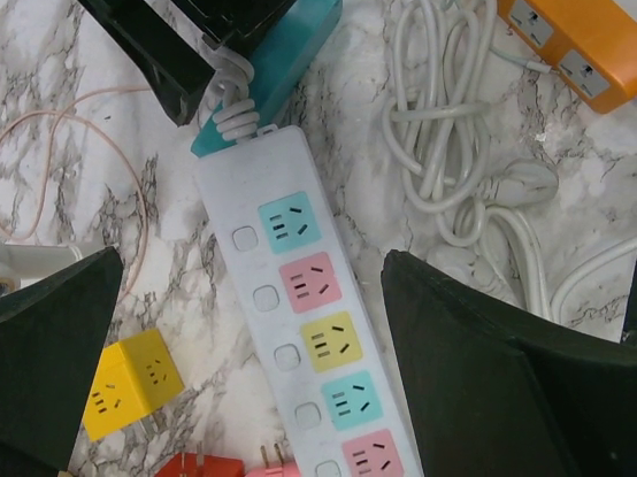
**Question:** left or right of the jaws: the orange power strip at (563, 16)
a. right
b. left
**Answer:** a

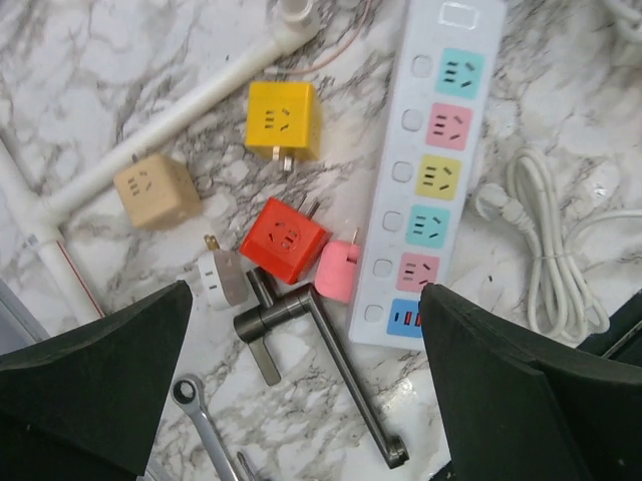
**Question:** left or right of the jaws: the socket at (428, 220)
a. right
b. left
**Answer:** a

